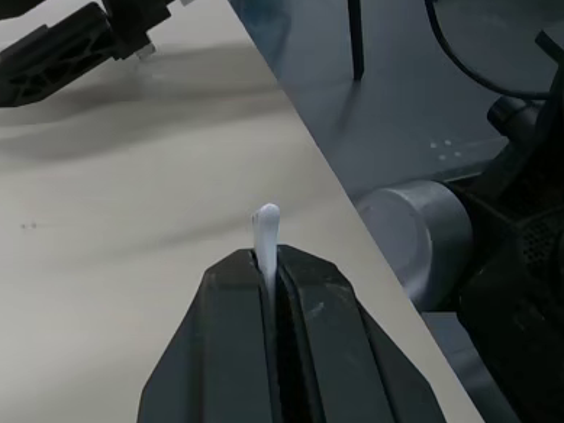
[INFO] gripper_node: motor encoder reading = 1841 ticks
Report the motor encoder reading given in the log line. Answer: The motor encoder reading is 1841 ticks.
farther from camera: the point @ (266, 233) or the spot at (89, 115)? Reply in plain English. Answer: Looking at the point @ (266, 233) and the spot at (89, 115), the one further back is the spot at (89, 115).
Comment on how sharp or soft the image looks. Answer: The image is somewhat soft, with little fine detail.
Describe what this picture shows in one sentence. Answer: Dark gripper fingers hold a thin white object with a rounded tip above a pale tabletop, with other black equipment at the upper left and a grey floor and dark machinery to the right.
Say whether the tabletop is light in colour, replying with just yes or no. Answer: Yes
